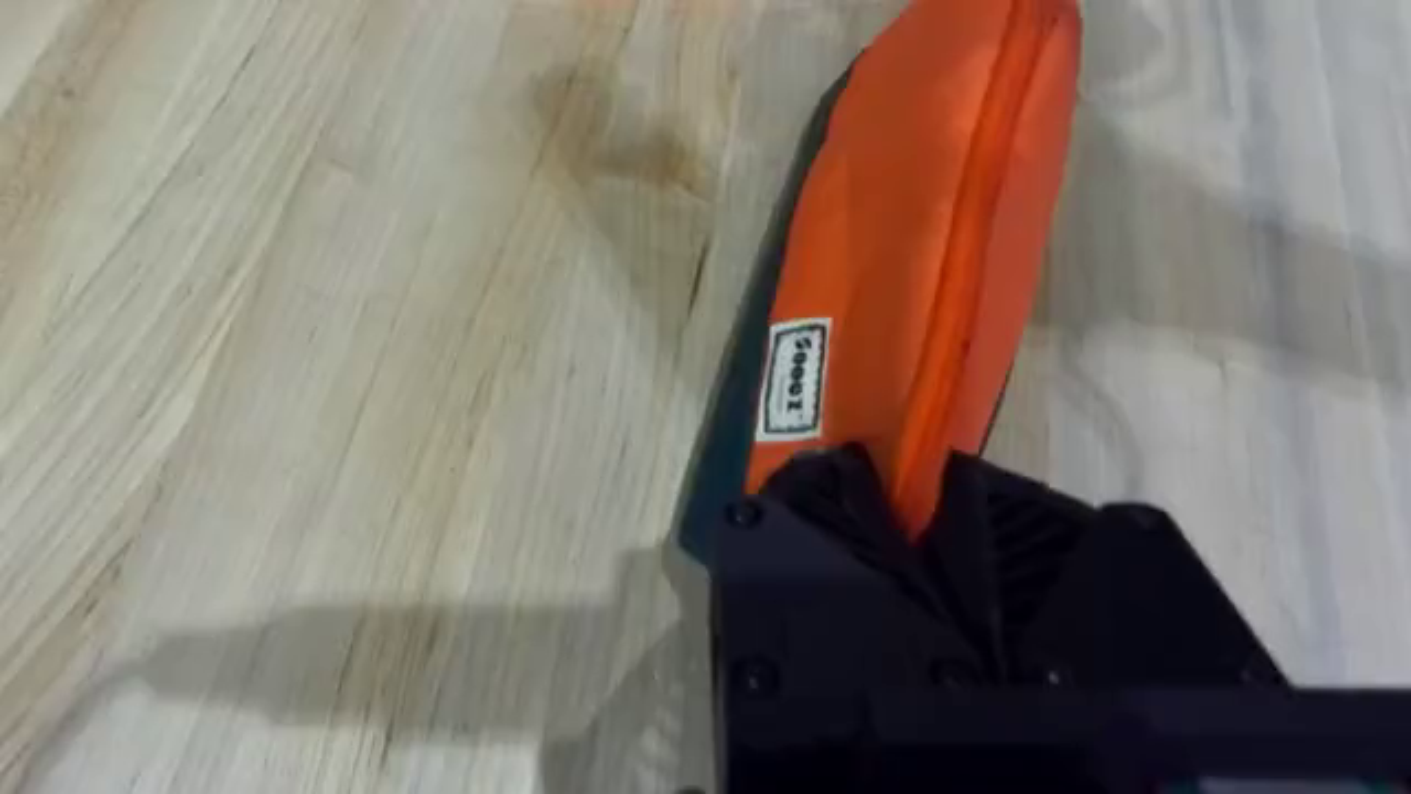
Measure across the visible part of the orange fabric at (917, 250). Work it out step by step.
Physical span ≈ 7.1 cm
Edges: (794, 222), (1037, 278)
Span in the image = √((1037 − 794)² + (278 − 222)²) = 249 px
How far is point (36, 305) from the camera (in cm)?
23.7
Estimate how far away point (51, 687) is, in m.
0.205
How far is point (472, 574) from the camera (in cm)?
23.5
